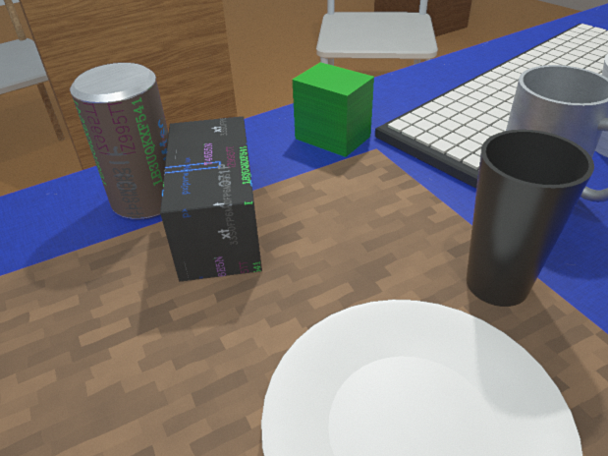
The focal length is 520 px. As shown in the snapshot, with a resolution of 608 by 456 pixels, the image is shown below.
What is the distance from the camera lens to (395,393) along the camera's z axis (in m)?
0.322

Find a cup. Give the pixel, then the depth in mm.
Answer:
[522,209], 311 mm

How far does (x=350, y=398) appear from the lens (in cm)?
32.1

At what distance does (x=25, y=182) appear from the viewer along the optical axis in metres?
2.115

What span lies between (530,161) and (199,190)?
233mm

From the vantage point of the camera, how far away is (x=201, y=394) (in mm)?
331

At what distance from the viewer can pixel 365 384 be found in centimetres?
32.8

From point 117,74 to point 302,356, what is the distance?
267 millimetres

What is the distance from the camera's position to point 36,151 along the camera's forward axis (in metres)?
2.292

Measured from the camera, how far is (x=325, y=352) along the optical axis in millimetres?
338

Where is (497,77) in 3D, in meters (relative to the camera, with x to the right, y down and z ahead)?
(0.234, -0.182, 0.625)

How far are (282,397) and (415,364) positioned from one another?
91mm

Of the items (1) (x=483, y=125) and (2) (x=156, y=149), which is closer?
(2) (x=156, y=149)

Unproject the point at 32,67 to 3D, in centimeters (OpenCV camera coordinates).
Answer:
(-97.0, -57.5, 185.1)

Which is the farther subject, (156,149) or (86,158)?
(86,158)

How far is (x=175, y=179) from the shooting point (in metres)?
0.390

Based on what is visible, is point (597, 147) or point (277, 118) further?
point (277, 118)

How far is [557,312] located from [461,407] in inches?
4.53

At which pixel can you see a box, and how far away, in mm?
[209,199], 369 mm

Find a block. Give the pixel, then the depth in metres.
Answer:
(333, 108), 0.508 metres

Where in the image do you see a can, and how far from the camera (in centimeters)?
[125, 135], 40.8 centimeters
